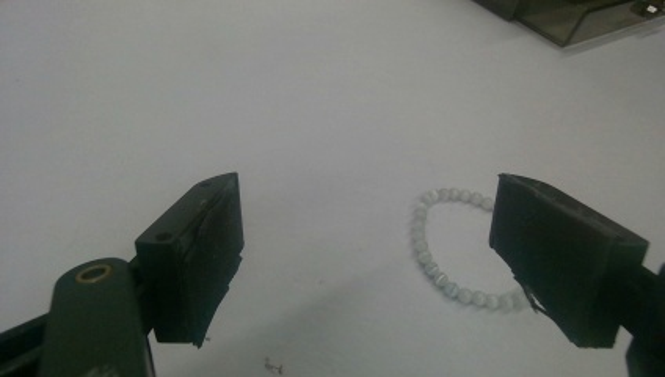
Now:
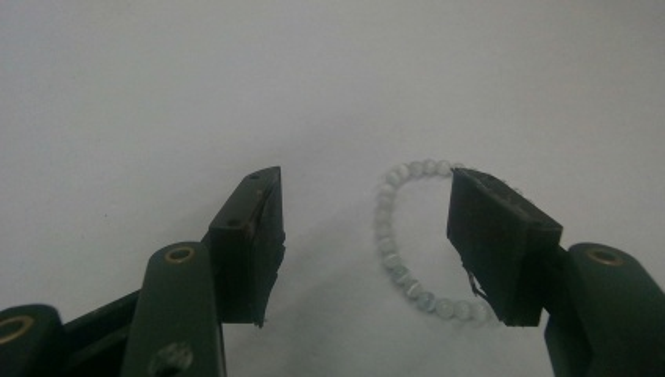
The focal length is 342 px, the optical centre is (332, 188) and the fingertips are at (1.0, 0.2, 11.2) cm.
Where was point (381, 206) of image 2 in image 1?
[416, 218]
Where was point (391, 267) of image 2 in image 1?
[424, 263]
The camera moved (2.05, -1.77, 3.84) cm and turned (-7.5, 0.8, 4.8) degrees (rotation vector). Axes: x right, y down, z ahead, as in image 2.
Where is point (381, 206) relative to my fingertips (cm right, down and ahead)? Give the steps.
Same point in image 1: (416, 218)
Lens distortion: small
With the camera's turn undone = (416, 218) rotated by (7.5, -0.8, -4.8) degrees = (411, 166)
Disparity in y = 166 − 206 = -40 px
Pixels from centre = 166 − 188 = -22 px
Depth = (focal length × move down − pixels from centre × move ahead) ÷ disparity = (342 × (-1.77) − (-22) × 3.84) ÷ (-40) = (-605.34 − (-84.48)) ÷ (-40) = -520.86 ÷ (-40) = 13.0 cm
Right of the camera = (x − centre x) × depth ÷ focal length = (381 − 332) × 13.0 ÷ 342 = 1.9 cm
Down from the camera = (y − centre y) × depth ÷ focal length = (206 − 188) × 13.0 ÷ 342 = 0.7 cm
From the fingertips = (right, down, depth) − fingertips = (1.9, 0.7, 13.0) − (1.0, 0.2, 11.2) = (0.9, 0.5, 1.8) cm
Would closing now pinch that exact spot? no
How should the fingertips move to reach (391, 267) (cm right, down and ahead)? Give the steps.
Same point in image 1: (424, 263)
Lens distortion: small
With the camera's turn undone = (424, 263) rotated by (7.5, -0.8, -4.8) degrees = (421, 209)
Disparity in y = 209 − 267 = -58 px
Pixels from centre = 209 − 188 = 21 px
Depth = (focal length × move down − pixels from centre × move ahead) ÷ disparity = (342 × (-1.77) − 21 × 3.84) ÷ (-58) = (-605.34 − 80.64) ÷ (-58) = -685.98 ÷ (-58) = 11.8 cm
Right of the camera = (x − centre x) × depth ÷ focal length = (391 − 332) × 11.8 ÷ 342 = 2.0 cm
Down from the camera = (y − centre y) × depth ÷ focal length = (267 − 188) × 11.8 ÷ 342 = 2.7 cm
From the fingertips = (right, down, depth) − fingertips = (2.0, 2.7, 11.8) − (1.0, 0.2, 11.2) = (1.0, 2.5, 0.6) cm
Would closing now pinch that exact spot? no
